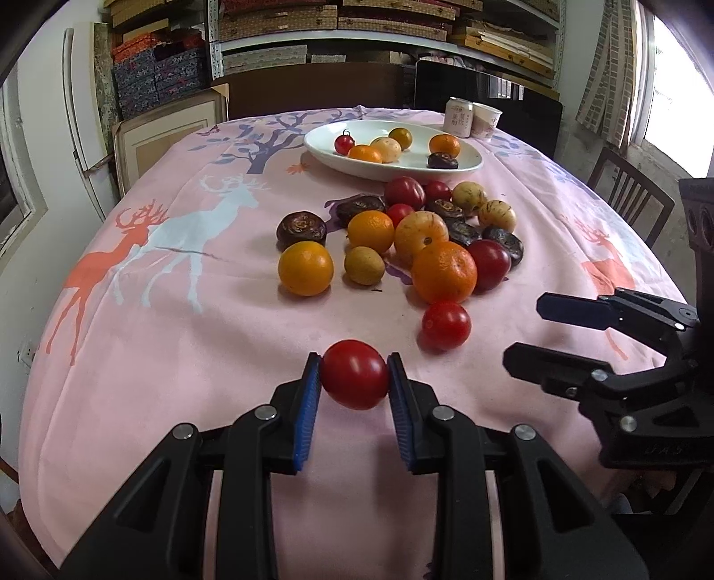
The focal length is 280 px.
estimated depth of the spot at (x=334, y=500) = 10 centimetres.
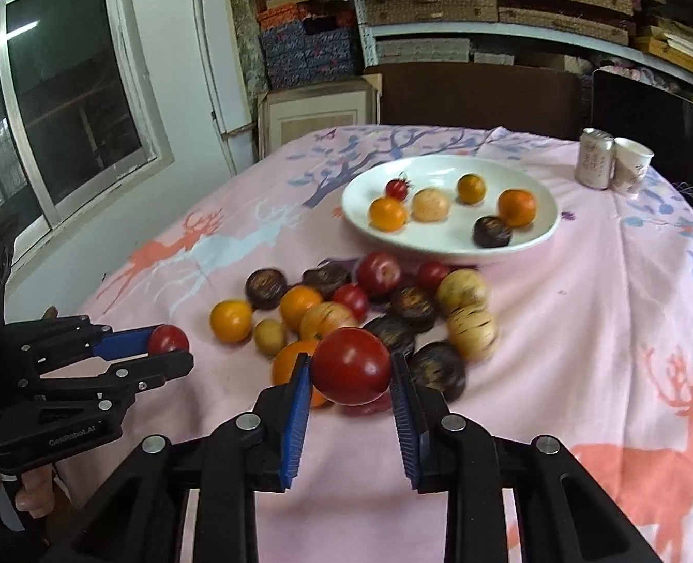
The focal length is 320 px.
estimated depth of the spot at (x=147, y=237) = 116 centimetres.
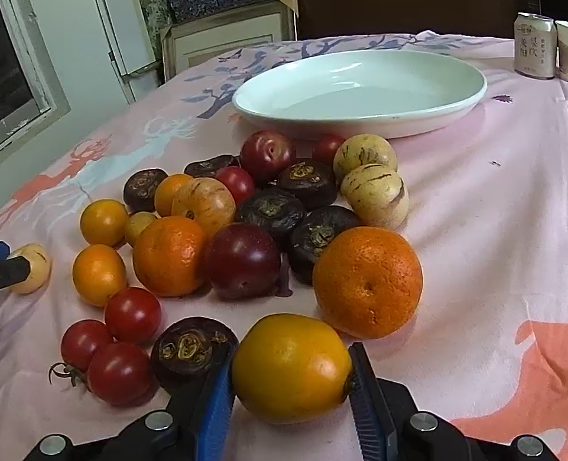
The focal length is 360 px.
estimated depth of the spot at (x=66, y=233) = 28 centimetres.
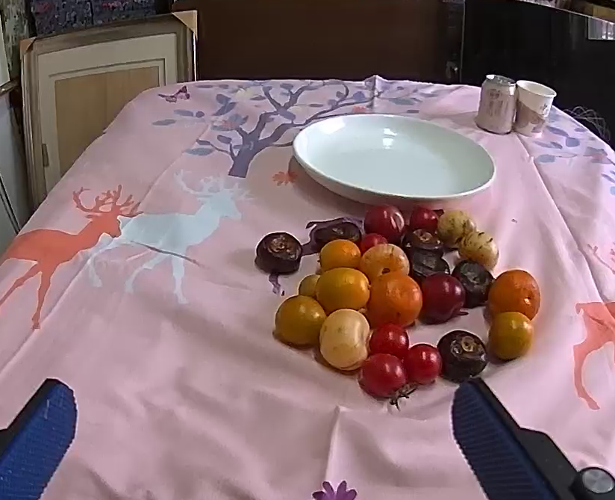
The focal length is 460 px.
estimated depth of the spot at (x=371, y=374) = 30 centimetres.
